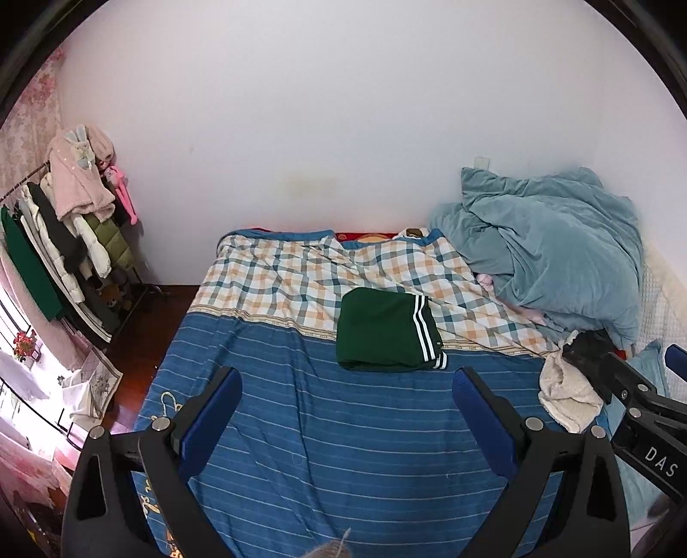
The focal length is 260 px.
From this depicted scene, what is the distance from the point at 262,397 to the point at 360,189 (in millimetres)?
925

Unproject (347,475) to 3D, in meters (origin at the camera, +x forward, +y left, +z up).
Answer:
(0.518, -0.003, -0.445)

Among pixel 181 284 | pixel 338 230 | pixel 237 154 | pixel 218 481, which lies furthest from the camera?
pixel 181 284

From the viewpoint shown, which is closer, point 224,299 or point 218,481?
point 218,481

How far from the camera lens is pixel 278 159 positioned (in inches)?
40.70

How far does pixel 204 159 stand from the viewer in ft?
3.34

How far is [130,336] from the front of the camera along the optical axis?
1.31 m

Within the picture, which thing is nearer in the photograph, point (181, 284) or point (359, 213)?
point (359, 213)

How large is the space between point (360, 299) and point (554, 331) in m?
0.75

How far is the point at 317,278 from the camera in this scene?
1.01 m

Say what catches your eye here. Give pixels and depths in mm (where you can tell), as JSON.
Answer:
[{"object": "clothes rack", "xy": [56, 241]}, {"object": "bed", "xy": [344, 429], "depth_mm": 608}]

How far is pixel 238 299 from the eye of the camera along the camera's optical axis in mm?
935

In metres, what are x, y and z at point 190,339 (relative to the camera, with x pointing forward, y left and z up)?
(0.781, 0.534, -0.170)

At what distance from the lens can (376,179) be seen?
1.09m

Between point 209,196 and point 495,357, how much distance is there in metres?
1.43

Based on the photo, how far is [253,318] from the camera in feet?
2.87

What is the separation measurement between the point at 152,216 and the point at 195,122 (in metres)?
0.66

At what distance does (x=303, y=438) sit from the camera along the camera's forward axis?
58.8 centimetres
